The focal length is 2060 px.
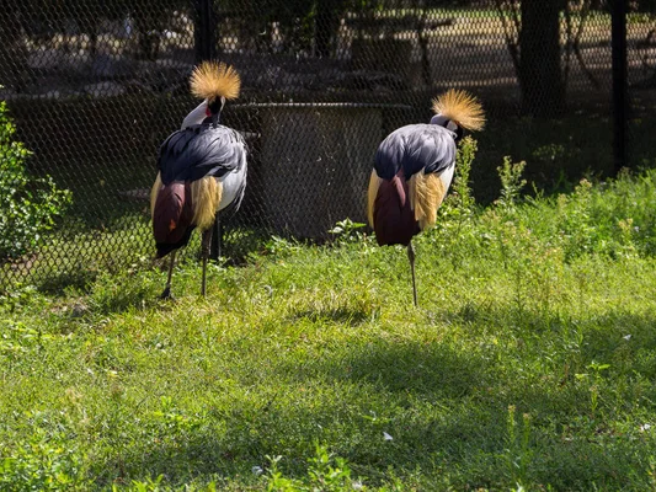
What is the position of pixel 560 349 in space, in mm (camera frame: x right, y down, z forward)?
(1259, 563, 11139)

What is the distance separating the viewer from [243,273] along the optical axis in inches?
577

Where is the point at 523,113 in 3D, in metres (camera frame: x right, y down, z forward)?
(2.02, -1.37, 21.24)

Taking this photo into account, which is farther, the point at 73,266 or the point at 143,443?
the point at 73,266

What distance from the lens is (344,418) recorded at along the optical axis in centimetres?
956

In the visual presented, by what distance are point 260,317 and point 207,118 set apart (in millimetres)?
2345

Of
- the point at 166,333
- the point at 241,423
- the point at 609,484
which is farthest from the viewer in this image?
the point at 166,333

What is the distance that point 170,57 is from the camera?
52.6 feet

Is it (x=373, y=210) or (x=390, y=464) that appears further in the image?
(x=373, y=210)

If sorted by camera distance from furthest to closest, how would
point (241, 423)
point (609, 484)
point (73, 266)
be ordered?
point (73, 266), point (241, 423), point (609, 484)

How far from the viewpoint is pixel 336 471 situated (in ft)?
23.0

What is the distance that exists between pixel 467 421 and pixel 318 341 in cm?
256

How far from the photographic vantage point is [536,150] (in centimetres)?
2199

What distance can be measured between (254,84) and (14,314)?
14.9ft

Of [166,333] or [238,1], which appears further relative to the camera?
[238,1]

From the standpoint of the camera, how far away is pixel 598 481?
7997 millimetres

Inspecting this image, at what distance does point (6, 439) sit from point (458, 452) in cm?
194

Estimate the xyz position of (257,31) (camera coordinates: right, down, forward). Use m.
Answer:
(-0.55, -1.69, 16.19)

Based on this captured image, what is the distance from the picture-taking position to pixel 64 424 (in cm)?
914

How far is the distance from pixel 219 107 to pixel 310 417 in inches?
203

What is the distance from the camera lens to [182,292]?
1402cm

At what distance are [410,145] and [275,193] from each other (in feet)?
11.1

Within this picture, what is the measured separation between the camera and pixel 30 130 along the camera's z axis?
58.8 ft
